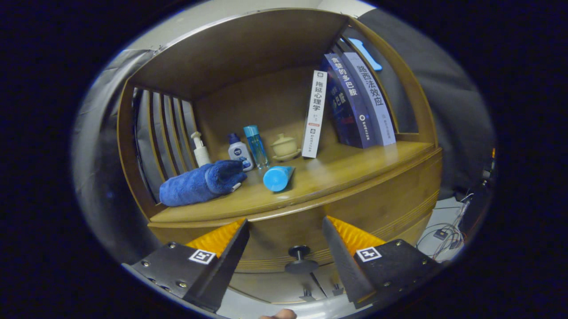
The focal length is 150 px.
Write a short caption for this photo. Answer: A gripper faces a wooden shelf holding books, bottles and a rolled blue cloth.
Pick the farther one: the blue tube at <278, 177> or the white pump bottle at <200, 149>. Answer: The white pump bottle.
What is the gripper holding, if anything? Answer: Nothing
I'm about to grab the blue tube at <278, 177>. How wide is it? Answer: ~1.1in.
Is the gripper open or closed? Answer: Open
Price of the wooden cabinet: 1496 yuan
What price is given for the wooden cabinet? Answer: 1496 yuan
